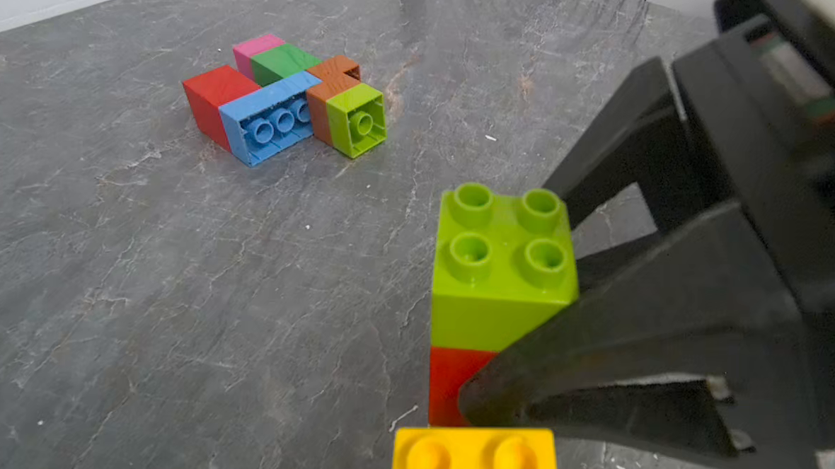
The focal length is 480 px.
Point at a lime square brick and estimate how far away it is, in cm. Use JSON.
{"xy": [504, 271], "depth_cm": 10.4}
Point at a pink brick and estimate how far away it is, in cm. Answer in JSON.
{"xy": [268, 42], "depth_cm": 34.1}
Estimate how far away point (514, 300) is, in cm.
10.0
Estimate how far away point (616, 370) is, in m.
0.09
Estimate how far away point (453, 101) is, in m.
0.37
